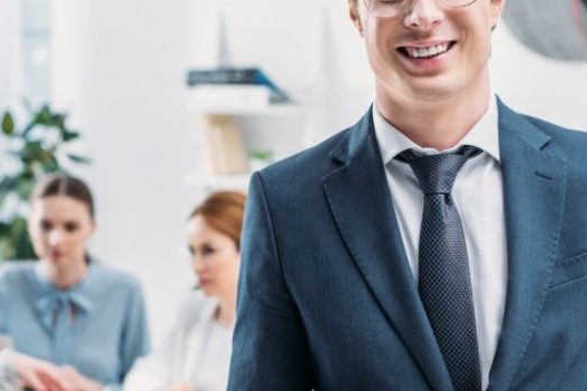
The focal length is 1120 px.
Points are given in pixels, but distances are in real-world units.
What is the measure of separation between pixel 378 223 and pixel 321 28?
337cm

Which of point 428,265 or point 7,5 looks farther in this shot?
point 7,5

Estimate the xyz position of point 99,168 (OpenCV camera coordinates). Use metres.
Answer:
(-0.88, -0.12, 5.02)

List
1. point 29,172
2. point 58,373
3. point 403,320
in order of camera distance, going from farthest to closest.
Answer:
point 29,172, point 58,373, point 403,320

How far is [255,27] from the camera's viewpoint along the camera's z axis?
471 centimetres

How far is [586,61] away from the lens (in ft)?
13.2

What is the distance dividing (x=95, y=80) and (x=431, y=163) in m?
3.92

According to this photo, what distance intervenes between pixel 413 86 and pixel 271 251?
24 centimetres

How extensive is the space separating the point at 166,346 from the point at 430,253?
2.02 meters

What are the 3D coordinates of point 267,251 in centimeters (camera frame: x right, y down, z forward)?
(-3, 6, 126)

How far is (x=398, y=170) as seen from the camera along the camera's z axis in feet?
4.27

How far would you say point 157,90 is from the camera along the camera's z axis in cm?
492

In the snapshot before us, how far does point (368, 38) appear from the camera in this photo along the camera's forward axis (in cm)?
125

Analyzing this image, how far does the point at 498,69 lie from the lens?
13.7 feet

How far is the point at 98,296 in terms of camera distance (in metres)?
3.51

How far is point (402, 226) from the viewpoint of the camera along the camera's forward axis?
1279mm

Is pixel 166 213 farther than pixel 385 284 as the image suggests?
Yes

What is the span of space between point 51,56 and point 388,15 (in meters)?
4.12

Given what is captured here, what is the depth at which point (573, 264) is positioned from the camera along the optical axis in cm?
122

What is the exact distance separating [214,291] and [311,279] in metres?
1.84

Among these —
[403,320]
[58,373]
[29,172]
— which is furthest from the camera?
[29,172]

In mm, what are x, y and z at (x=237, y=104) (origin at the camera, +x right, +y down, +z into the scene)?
(-216, -353, 4325)
